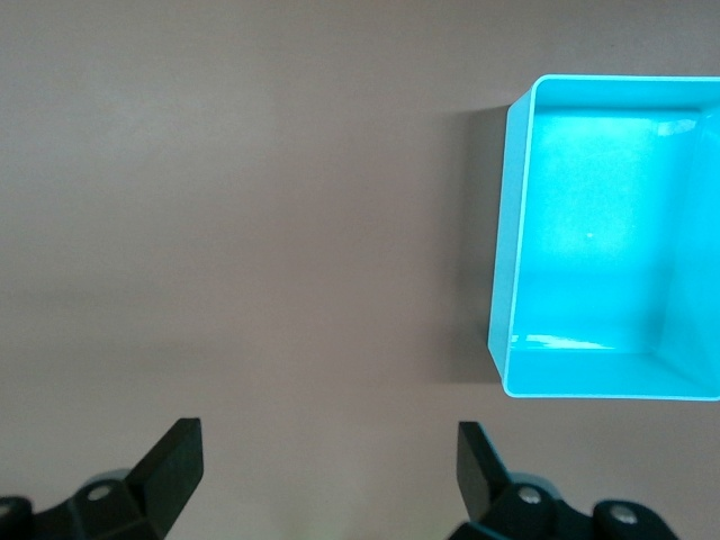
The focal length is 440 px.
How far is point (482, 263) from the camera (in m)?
0.51
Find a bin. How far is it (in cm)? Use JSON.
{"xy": [507, 249], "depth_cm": 45.6}
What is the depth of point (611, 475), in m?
0.57
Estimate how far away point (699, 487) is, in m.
0.57
